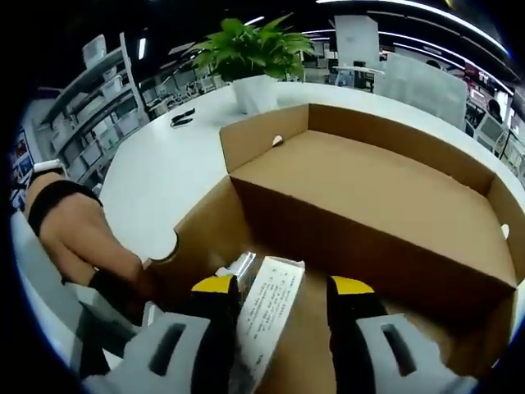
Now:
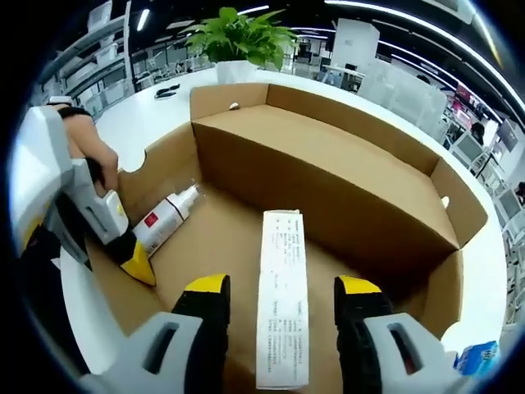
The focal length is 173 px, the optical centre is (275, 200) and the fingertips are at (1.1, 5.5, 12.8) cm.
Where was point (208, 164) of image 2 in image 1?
[258, 221]
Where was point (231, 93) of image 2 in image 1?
[271, 125]
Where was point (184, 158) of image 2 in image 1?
[227, 221]
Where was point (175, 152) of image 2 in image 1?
[215, 219]
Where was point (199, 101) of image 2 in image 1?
[234, 145]
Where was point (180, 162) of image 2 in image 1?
[223, 226]
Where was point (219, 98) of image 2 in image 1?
[258, 135]
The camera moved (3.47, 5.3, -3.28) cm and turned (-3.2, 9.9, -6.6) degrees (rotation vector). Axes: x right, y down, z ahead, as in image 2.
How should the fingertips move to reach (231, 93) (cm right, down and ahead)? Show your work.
In image 1: (271, 125)
Lens distortion: too large to triangulate
Depth by eye ≈ 19.2 cm
Right of the camera ≈ -5.7 cm
Down from the camera ≈ -14.2 cm
From the fingertips = (right, down, depth) - fingertips = (-5.7, -14.2, 19.2) - (1.1, 5.5, 12.8) = (-6.8, -19.7, 6.4) cm
Between the fingers? no
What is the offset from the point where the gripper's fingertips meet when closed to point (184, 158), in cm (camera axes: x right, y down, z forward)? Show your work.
In image 1: (227, 221)
Lens distortion: too large to triangulate
Depth by eye ≈ 17.1 cm
Right of the camera ≈ -10.2 cm
Down from the camera ≈ -4.6 cm
From the fingertips = (right, down, depth) - fingertips = (-10.2, -4.6, 17.1) - (1.1, 5.5, 12.8) = (-11.3, -10.1, 4.3) cm
Between the fingers? no
